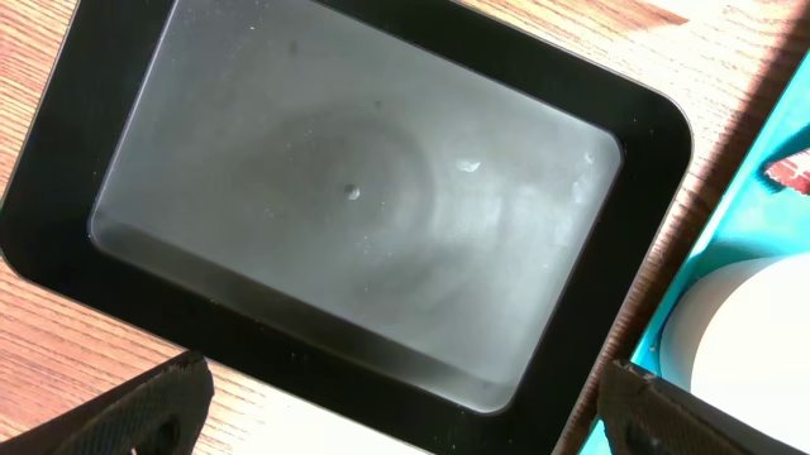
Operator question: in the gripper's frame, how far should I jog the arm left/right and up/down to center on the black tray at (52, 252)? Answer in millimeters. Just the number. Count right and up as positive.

-175, -27

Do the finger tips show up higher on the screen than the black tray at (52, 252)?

no

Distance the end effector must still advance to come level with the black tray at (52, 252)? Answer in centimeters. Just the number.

10.5

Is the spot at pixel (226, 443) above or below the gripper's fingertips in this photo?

below

